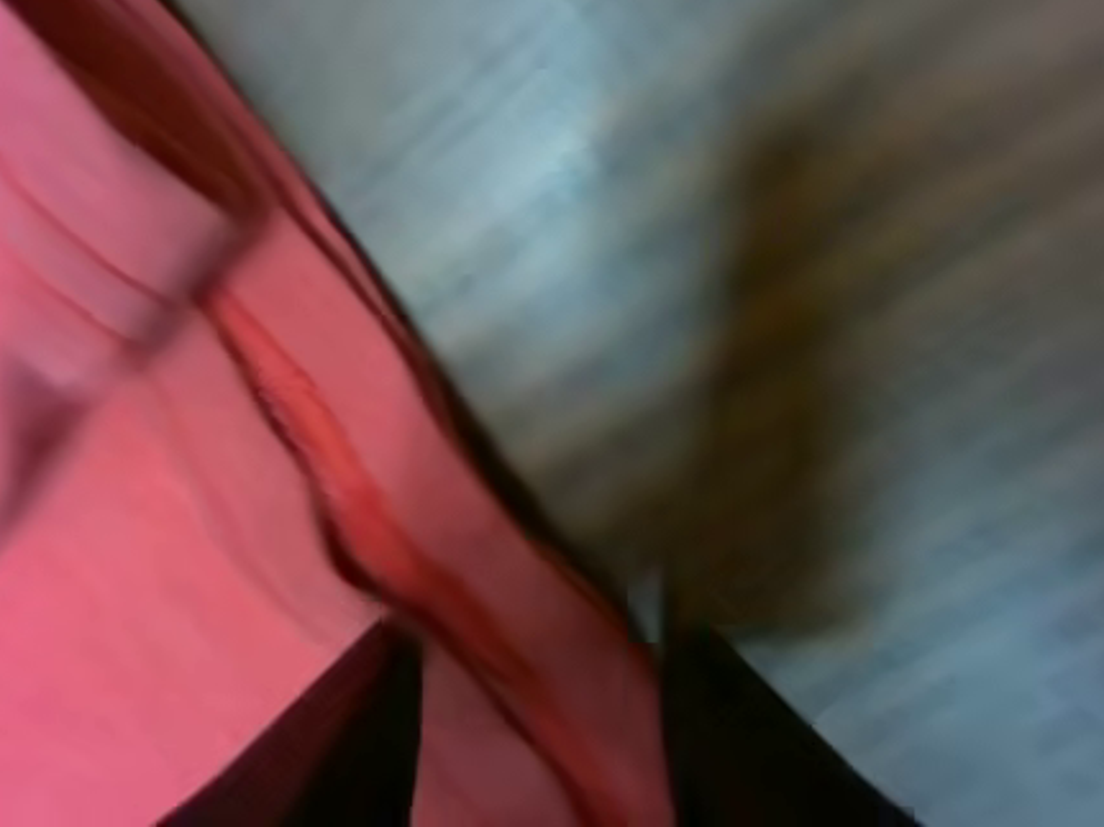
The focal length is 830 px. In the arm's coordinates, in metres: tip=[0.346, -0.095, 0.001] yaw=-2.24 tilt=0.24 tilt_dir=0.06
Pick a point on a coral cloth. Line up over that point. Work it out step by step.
Coral cloth: pixel (88, 408)
Where the gripper would land: (548, 625)
Offset right in the image ≈ -0.063 m
Offset up in the image ≈ 0.024 m
Image right, in the arm's axes = (cos(yaw), sin(yaw)) = (cos(-2.24), sin(-2.24)) = (-0.620, -0.784)
Image up, in the arm's axes = (-sin(yaw), cos(yaw)) = (0.784, -0.620)
Move = offset right * image right + offset up * image up = -0.063 * (-0.620, -0.784) + 0.024 * (0.784, -0.620) = (0.058, 0.035) m
Goal = tip + move = (0.346, -0.095) + (0.058, 0.035) = (0.404, -0.060) m
Length of the move = sqrt(0.058^2 + 0.035^2) = 0.068 m
Lined up to begin with (within 0.02 m)? 0.068 >= 0.02, so no
